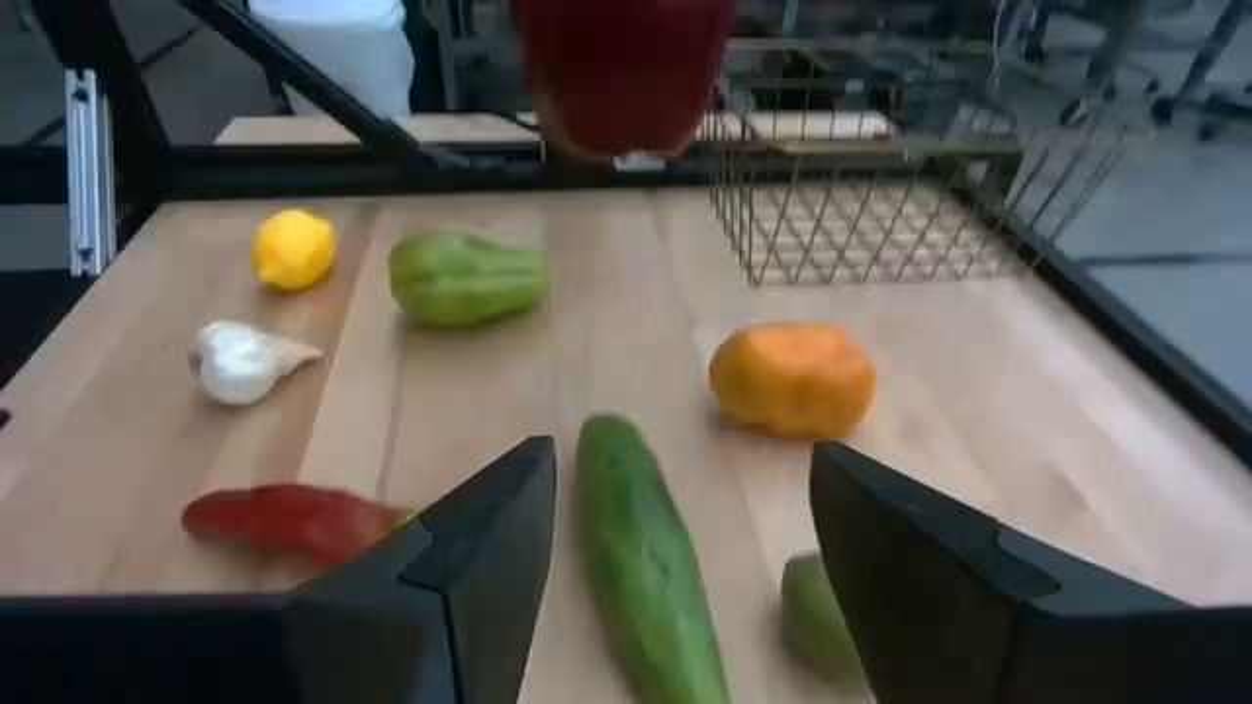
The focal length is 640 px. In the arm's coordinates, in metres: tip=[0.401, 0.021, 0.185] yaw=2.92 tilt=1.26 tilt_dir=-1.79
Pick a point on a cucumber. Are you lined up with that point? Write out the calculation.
Cucumber: at (640, 558)
Going straight down, the gripper lands: below the picture
Error right in the picture ≈ -0.007 m
Error up in the picture ≈ 0.081 m
Picture right, in the arm's axes = (cos(yaw), sin(yaw)) = (cos(2.92), sin(2.92)) = (-0.976, 0.220)
Picture up, in the arm's axes = (-sin(yaw), cos(yaw)) = (-0.220, -0.976)
Move = error right × picture right + error up × picture up = -0.007 × (-0.976, 0.220) + 0.081 × (-0.220, -0.976) = (-0.011, -0.081) m
Goal = tip + move = (0.401, 0.021) + (-0.011, -0.081) = (0.390, -0.060) m
Distance to move = √((-0.011)² + (-0.081)²) = 0.082 m
Lined up (within 0.02 m)? 0.082 ≥ 0.02, so no
